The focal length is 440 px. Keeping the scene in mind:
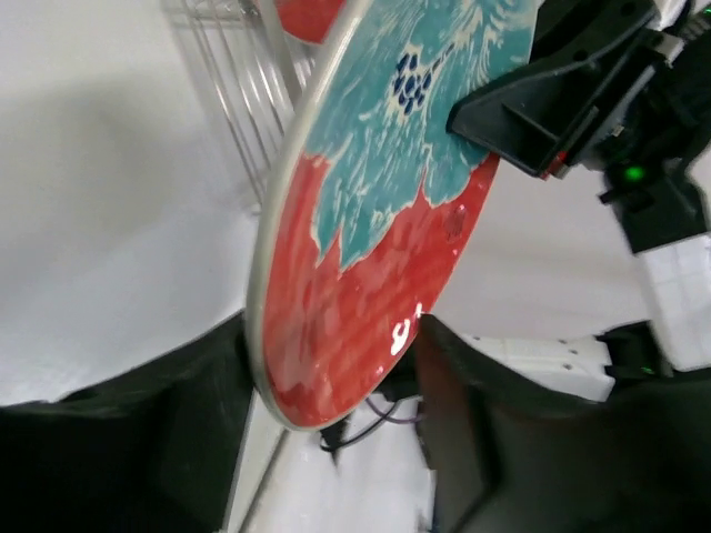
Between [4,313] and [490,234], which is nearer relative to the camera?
[4,313]

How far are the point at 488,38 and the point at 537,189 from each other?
563 millimetres

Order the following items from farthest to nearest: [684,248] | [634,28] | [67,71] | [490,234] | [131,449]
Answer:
[490,234]
[684,248]
[67,71]
[634,28]
[131,449]

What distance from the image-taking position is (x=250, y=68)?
0.506 metres

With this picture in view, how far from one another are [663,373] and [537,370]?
12.9cm

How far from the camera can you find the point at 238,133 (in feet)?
1.538

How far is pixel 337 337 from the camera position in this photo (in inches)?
6.86

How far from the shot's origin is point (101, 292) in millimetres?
290

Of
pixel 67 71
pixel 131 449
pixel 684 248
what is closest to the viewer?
pixel 131 449

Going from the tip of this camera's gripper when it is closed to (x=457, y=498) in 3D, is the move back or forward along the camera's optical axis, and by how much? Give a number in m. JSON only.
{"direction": "back", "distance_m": 0.062}

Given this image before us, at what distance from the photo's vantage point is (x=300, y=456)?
49.2 centimetres

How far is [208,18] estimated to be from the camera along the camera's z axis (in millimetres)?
444

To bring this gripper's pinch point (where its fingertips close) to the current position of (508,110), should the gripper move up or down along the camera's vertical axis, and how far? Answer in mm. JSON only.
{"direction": "up", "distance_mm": 102}

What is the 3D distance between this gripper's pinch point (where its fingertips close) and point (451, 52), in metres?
0.119

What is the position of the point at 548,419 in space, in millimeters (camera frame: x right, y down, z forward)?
(21, 16, 47)

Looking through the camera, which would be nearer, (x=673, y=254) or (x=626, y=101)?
(x=626, y=101)

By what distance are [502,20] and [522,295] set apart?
2.280ft

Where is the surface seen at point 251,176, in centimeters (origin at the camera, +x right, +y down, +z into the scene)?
(-11.4, -10.4, 47.9)

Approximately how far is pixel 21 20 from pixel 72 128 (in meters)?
0.064

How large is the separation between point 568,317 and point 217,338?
2.768 ft

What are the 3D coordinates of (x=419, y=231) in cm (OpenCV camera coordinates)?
(3.3, -2.0, 22.3)

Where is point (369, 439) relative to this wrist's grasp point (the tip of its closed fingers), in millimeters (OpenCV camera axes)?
(28, 250, 540)

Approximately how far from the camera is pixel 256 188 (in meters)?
0.483

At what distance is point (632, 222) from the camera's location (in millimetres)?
335

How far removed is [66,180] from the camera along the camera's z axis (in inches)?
10.90

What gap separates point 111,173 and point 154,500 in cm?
29.7

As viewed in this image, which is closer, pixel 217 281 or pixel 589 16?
pixel 589 16
